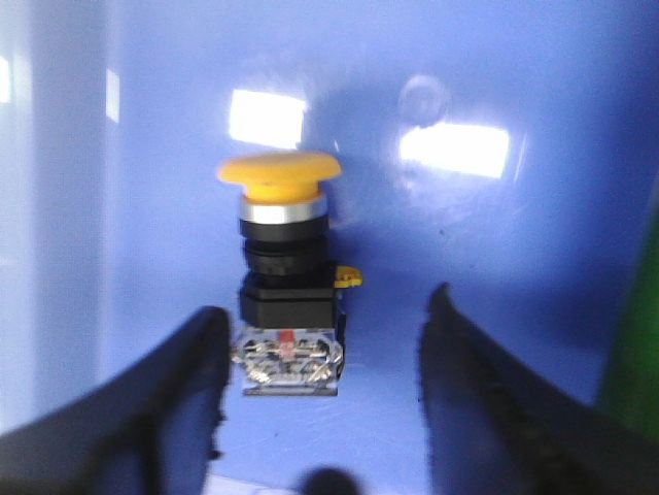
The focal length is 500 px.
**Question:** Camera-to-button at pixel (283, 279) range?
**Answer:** 0.163 m

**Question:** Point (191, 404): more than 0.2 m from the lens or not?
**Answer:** no

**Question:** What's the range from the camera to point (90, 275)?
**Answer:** 0.187 m

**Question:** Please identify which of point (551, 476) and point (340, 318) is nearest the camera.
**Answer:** point (551, 476)

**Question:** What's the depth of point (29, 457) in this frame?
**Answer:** 0.063 m

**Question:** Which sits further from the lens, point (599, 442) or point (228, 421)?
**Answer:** point (228, 421)

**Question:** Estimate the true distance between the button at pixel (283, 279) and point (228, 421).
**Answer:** 0.080 m

